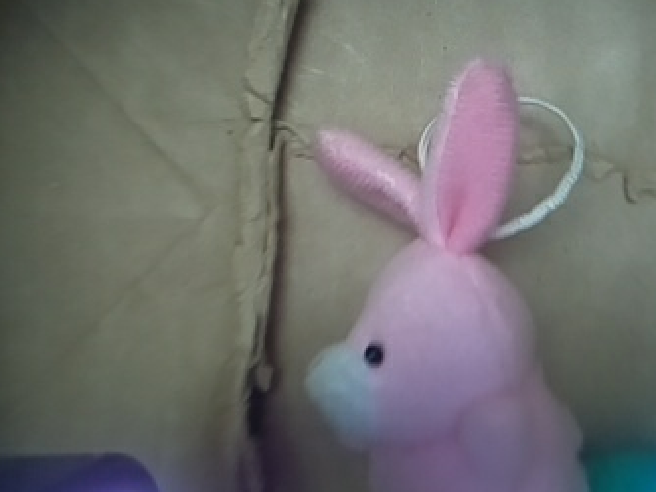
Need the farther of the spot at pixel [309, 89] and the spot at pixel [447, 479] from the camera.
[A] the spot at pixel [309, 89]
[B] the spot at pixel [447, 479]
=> A
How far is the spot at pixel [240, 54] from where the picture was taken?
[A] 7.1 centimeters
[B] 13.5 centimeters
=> B
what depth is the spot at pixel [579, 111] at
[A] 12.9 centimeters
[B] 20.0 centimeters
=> A
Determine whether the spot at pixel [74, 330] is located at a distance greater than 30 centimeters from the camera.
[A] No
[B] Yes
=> A
